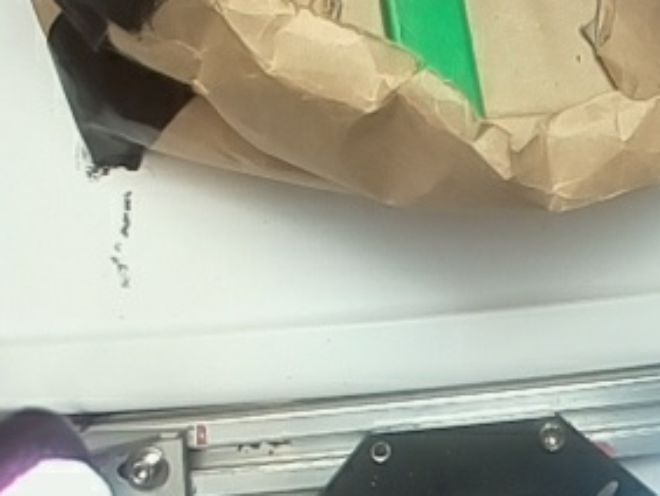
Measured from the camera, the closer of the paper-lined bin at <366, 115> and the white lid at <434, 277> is the paper-lined bin.
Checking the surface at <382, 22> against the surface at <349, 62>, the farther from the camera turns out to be the surface at <382, 22>.
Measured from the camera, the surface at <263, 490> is 0.296 meters away.
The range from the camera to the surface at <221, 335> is 0.297 meters.
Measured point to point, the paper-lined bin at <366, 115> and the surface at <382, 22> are 0.116 meters apart.
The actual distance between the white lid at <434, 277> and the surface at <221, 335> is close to 0.083 meters.
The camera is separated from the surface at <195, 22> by 0.191 meters.
